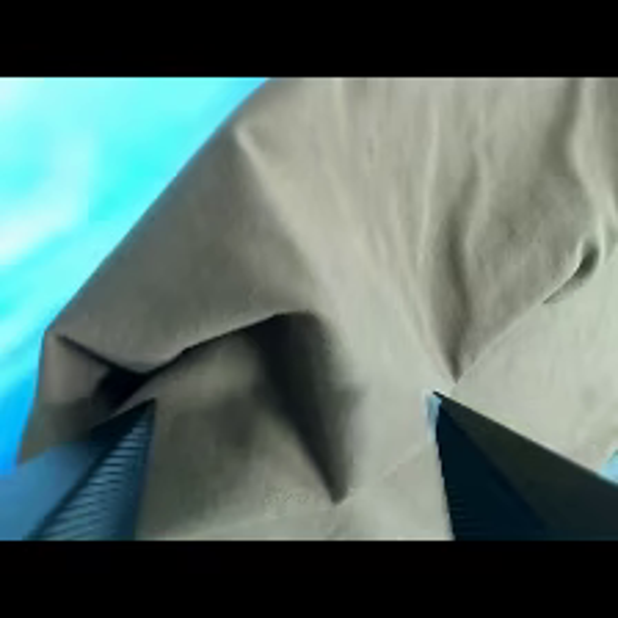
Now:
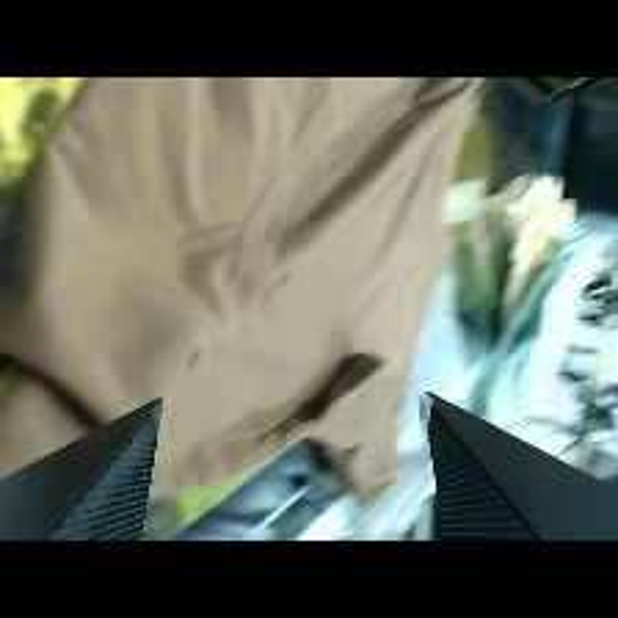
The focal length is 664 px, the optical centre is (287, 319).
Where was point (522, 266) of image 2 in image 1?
out of view
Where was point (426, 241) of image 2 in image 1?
out of view
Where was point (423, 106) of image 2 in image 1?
out of view
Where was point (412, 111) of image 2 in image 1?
out of view
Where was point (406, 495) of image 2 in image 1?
out of view
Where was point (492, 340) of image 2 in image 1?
out of view
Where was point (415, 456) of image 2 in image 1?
out of view
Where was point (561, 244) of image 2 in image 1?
out of view
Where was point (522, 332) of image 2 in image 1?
out of view
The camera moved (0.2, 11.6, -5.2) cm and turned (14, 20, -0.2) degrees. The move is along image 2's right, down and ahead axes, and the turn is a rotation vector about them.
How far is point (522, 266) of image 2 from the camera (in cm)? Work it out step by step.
Match in image 1: out of view, so can't triangulate
Estimated depth ~ 93.0 cm
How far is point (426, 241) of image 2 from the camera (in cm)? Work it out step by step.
Match in image 1: out of view, so can't triangulate
Estimated depth ~ 66.9 cm
